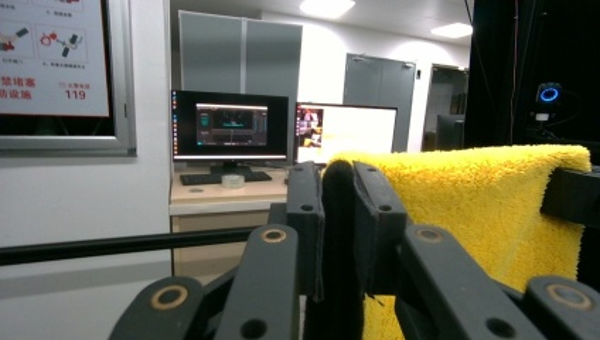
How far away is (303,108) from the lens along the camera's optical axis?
1651 millimetres

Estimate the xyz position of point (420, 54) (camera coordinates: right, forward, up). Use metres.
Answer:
(2.019, 5.038, 1.895)

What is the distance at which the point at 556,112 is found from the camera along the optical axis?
1.250 m

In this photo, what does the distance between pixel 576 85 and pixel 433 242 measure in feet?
5.231

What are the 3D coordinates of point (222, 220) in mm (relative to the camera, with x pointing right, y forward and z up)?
(-305, 1231, -205)

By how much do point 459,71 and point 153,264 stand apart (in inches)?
237.55

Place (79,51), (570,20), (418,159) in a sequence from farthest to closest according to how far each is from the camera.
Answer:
1. (570,20)
2. (79,51)
3. (418,159)

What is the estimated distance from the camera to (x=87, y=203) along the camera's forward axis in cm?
103.6

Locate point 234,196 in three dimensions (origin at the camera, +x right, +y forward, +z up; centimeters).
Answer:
(-26.5, 126.1, -11.1)

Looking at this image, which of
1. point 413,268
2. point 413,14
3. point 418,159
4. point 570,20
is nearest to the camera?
point 413,268

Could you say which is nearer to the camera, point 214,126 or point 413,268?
point 413,268

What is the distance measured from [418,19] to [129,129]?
4.501 metres

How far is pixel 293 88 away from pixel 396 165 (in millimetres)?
1820

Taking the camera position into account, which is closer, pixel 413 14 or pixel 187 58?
pixel 187 58

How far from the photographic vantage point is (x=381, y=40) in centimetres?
466.0

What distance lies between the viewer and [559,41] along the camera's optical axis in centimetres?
121.7

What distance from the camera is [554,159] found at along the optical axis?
0.468 feet

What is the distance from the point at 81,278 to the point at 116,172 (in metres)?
0.412

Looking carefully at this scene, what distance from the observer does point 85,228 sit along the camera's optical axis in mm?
1049

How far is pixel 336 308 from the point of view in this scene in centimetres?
9.3

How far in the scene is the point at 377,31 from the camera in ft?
15.106

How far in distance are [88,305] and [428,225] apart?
139.9 cm
